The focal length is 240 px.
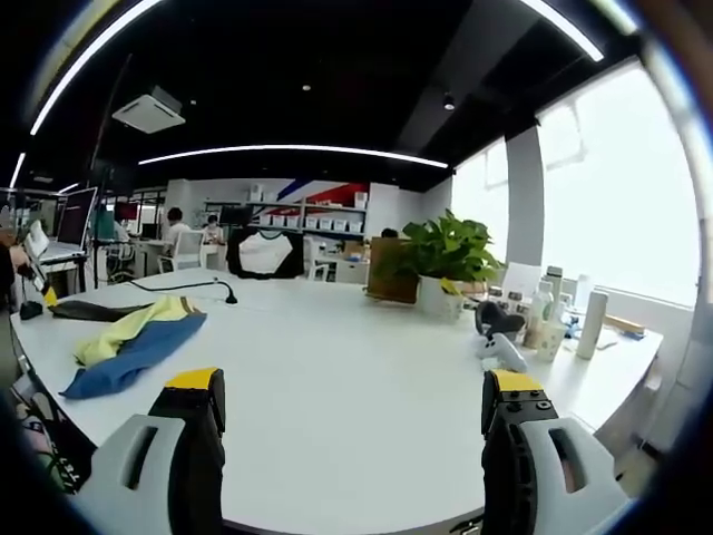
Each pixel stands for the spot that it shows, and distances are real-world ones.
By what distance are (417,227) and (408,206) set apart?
193.81 inches

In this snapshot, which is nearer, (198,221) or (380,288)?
(380,288)

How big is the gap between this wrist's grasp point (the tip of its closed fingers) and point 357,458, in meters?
0.143

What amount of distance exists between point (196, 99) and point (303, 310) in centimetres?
333.6

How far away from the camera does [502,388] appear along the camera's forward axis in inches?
3.04

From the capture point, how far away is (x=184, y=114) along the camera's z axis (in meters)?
2.119

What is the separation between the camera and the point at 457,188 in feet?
12.749

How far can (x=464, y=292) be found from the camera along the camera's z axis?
2.304 ft

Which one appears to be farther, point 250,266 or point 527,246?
point 527,246

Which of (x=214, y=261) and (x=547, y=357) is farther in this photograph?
(x=214, y=261)

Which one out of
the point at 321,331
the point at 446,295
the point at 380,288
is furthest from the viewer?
the point at 380,288

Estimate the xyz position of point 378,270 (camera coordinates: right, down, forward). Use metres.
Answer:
(0.099, 0.016, 0.974)

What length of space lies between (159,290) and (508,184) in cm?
329.1

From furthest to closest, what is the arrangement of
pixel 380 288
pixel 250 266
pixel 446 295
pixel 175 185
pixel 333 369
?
pixel 175 185 → pixel 250 266 → pixel 380 288 → pixel 446 295 → pixel 333 369

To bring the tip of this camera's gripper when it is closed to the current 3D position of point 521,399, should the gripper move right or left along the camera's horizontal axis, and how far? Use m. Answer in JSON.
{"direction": "right", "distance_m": 0.056}

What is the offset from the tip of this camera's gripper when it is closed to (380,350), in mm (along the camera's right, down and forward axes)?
(42, 116, 329)

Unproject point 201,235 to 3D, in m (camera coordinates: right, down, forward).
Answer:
(-1.815, -0.364, 2.344)

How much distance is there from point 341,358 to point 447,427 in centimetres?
23.2

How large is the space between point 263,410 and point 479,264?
71.4cm

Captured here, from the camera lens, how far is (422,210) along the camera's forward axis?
547.4 centimetres

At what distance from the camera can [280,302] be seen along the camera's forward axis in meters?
0.739

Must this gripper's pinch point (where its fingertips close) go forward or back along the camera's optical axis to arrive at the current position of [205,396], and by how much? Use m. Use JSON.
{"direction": "back", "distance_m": 0.056}

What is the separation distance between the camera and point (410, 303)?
90.9 centimetres

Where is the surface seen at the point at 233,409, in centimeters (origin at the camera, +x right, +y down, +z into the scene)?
(-14.6, 17.3, 21.7)

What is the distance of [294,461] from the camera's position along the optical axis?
16.0 cm

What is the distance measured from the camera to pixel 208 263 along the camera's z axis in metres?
3.437

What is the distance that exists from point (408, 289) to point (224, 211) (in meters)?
3.881
